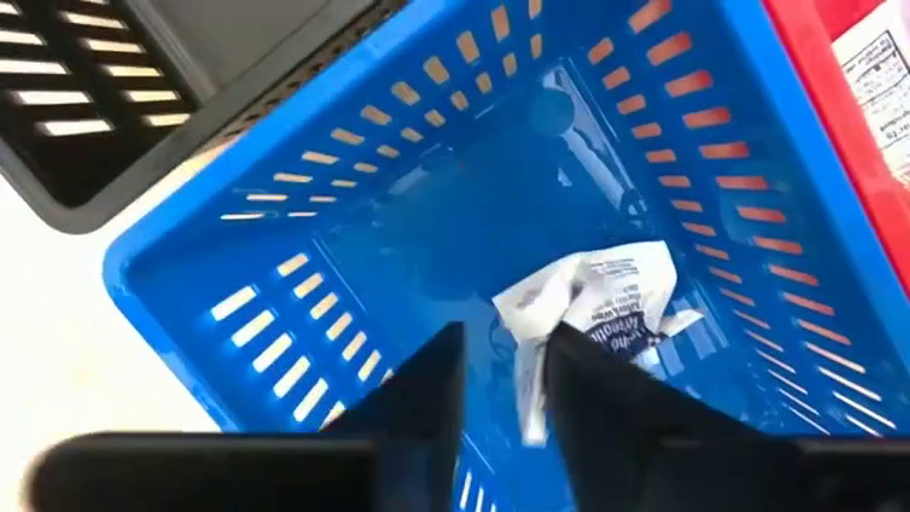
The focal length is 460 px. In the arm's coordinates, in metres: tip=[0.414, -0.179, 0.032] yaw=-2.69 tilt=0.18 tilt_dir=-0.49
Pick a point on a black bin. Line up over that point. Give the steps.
Black bin: pixel (86, 98)
Spot straight below the gripper: (507, 313)
Error right in the picture ≈ -0.091 m
Error up in the picture ≈ 0.054 m
Picture right, in the arm's axes = (cos(yaw), sin(yaw)) = (cos(-2.69), sin(-2.69)) = (-0.900, -0.436)
Picture up, in the arm's axes = (-sin(yaw), cos(yaw)) = (0.436, -0.900)
Move = error right × picture right + error up × picture up = -0.091 × (-0.900, -0.436) + 0.054 × (0.436, -0.900) = (0.105, -0.009) m
Target = tip + move = (0.414, -0.179) + (0.105, -0.009) = (0.519, -0.188) m
Distance to move = √(0.105² + (-0.009)²) = 0.105 m
Already lined up (within 0.02 m)? 0.105 ≥ 0.02, so no
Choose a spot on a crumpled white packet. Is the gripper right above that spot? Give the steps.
Crumpled white packet: pixel (605, 297)
Spot straight below the gripper: (507, 313)
Error right in the picture ≈ 0.026 m
Error up in the picture ≈ 0.005 m
Picture right, in the arm's axes = (cos(yaw), sin(yaw)) = (cos(-2.69), sin(-2.69)) = (-0.900, -0.436)
Picture up, in the arm's axes = (-sin(yaw), cos(yaw)) = (0.436, -0.900)
Move = error right × picture right + error up × picture up = 0.026 × (-0.900, -0.436) + 0.005 × (0.436, -0.900) = (-0.021, -0.016) m
Target = tip + move = (0.414, -0.179) + (-0.021, -0.016) = (0.393, -0.195) m
Distance to move = √((-0.021)² + (-0.016)²) = 0.026 m
Lined up (within 0.02 m)? 0.026 ≥ 0.02, so no
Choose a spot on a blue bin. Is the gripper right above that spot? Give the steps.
Blue bin: pixel (356, 243)
Spot straight below the gripper: (507, 313)
Error right in the picture ≈ -0.045 m
Error up in the picture ≈ 0.017 m
Picture right, in the arm's axes = (cos(yaw), sin(yaw)) = (cos(-2.69), sin(-2.69)) = (-0.900, -0.436)
Picture up, in the arm's axes = (-sin(yaw), cos(yaw)) = (0.436, -0.900)
Move = error right × picture right + error up × picture up = -0.045 × (-0.900, -0.436) + 0.017 × (0.436, -0.900) = (0.048, 0.004) m
Target = tip + move = (0.414, -0.179) + (0.048, 0.004) = (0.462, -0.175) m
Distance to move = √(0.048² + 0.004²) = 0.048 m
Lined up (within 0.02 m)? 0.048 ≥ 0.02, so no
